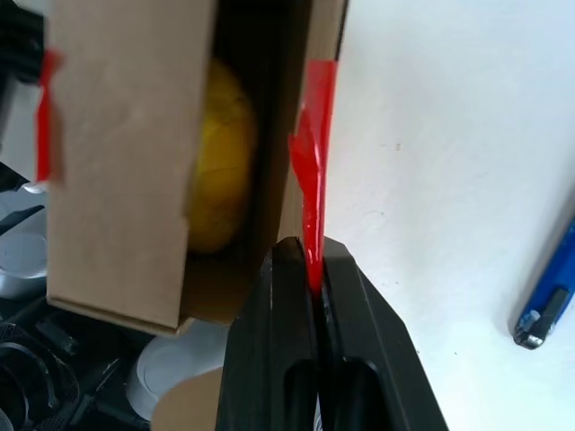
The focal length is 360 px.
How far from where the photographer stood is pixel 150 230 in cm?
10.7

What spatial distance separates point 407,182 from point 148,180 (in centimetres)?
14.3

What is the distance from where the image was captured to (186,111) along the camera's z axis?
0.332ft

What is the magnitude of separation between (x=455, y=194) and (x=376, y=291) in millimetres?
149

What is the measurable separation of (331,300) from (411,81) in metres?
0.162

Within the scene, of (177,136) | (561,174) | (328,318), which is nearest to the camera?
(328,318)

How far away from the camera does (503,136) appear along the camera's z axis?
0.182m

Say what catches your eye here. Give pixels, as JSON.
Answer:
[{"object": "red tape", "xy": [312, 180]}]

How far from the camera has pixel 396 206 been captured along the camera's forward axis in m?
0.199

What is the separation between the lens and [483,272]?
0.195m

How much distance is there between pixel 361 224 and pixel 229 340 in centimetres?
15.5

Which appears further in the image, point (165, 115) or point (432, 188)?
point (432, 188)

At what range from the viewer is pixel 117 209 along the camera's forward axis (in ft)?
0.347

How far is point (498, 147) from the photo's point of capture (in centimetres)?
18.4

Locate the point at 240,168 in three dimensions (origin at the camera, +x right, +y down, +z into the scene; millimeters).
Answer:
(-19, -20, 156)

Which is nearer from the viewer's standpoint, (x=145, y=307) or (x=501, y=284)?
(x=145, y=307)

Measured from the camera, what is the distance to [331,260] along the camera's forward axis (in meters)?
0.070

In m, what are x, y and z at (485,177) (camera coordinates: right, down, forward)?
(0.108, -0.019, 0.187)
